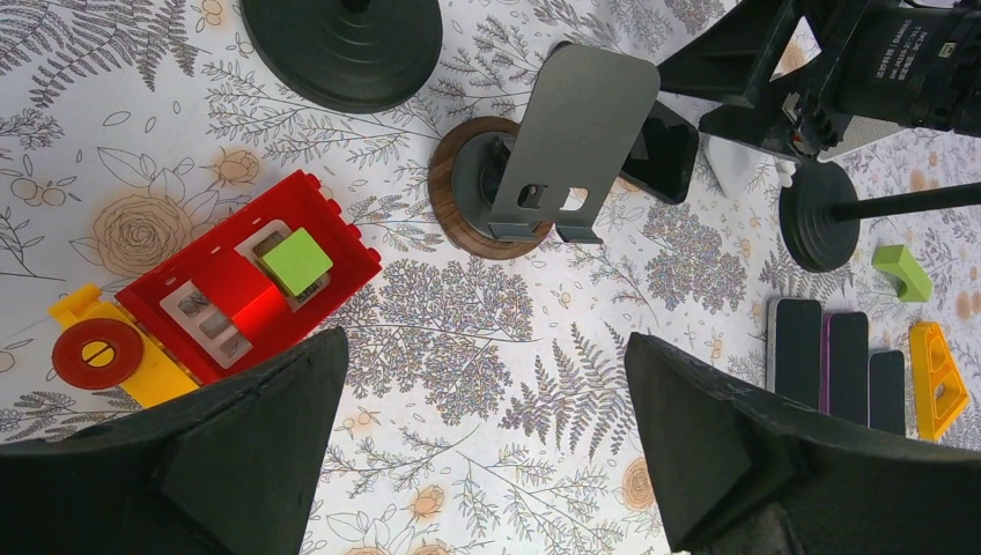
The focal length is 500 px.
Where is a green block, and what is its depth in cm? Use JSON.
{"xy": [893, 260], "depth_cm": 52.6}
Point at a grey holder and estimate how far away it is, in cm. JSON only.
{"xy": [594, 95], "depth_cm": 23.3}
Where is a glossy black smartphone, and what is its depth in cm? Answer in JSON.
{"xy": [795, 312], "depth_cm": 45.9}
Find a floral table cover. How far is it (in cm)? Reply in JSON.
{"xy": [485, 457], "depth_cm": 32.1}
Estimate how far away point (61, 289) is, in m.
0.226
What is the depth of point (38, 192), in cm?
22.4
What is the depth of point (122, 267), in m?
0.236
